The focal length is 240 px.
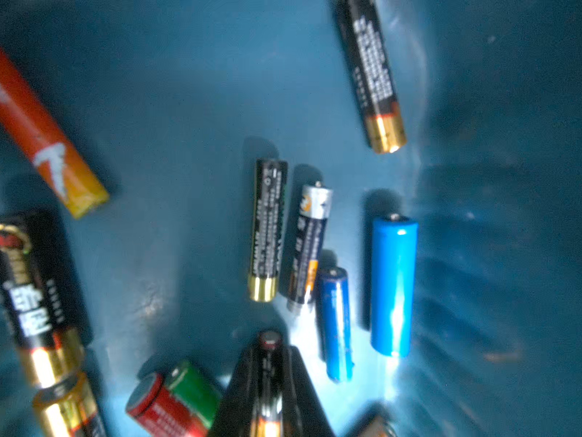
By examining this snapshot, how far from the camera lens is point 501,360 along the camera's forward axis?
0.236 feet

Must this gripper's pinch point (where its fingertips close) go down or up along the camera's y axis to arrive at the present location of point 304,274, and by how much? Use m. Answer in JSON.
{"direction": "up", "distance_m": 0.033}

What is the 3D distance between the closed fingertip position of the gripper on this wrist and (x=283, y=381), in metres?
0.013

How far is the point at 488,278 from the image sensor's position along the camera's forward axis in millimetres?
73

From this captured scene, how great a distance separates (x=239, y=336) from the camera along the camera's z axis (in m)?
0.090

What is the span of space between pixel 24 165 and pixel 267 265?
0.240 feet

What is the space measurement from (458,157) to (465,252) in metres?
0.027

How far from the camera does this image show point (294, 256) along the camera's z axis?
0.082 meters

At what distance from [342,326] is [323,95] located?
73 millimetres

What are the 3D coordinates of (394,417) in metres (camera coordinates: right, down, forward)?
(0.047, 0.085, 0.114)

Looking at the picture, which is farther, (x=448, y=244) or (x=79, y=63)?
(x=448, y=244)

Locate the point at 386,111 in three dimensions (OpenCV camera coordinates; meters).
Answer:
(0.029, -0.031, 0.077)

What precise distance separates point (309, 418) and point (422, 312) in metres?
0.058

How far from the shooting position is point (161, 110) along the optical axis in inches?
2.70

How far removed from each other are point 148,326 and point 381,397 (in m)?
0.104

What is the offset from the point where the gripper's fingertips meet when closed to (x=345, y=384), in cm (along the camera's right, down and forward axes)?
(2.9, 1.6, 1.2)

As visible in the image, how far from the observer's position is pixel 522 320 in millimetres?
66

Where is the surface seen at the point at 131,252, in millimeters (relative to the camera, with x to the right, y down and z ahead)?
(-51, 10, 74)

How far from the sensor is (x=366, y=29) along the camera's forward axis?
7.1 cm

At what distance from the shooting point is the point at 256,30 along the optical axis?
0.071 meters

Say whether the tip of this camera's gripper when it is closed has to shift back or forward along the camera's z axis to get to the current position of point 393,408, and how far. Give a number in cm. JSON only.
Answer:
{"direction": "forward", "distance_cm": 2.0}

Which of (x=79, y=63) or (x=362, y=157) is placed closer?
(x=79, y=63)

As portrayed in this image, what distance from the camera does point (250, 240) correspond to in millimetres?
83
